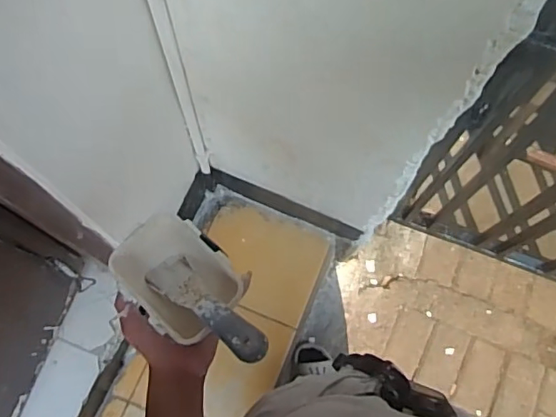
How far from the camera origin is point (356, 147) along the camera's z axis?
870mm

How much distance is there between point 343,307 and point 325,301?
0.052m

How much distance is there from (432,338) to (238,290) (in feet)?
3.544

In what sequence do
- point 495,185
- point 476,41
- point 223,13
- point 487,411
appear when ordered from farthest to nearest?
point 495,185 > point 487,411 > point 223,13 > point 476,41

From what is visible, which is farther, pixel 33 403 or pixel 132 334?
pixel 33 403

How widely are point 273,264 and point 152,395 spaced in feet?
2.464

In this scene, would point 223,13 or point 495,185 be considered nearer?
point 223,13

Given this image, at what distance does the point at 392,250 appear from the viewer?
1596 mm

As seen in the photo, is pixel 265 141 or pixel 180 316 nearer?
pixel 180 316

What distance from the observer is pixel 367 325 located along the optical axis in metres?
1.536

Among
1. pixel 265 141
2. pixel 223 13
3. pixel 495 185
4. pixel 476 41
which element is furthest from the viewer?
pixel 495 185

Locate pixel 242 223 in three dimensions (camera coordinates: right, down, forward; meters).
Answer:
(-0.088, 0.038, 1.351)

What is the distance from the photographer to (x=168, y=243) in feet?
2.048

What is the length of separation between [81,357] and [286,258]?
0.500 metres

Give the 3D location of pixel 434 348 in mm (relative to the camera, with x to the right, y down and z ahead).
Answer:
(433, 386, 1521)

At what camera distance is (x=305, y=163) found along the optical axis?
1025 mm

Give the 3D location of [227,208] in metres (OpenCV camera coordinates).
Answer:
(-0.126, -0.001, 1.368)

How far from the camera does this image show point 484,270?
158.3 cm

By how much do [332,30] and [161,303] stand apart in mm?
366

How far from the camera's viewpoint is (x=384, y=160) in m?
0.847

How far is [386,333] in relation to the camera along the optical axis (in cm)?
153.9

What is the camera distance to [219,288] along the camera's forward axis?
60.2 cm

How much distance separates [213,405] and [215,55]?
747 mm
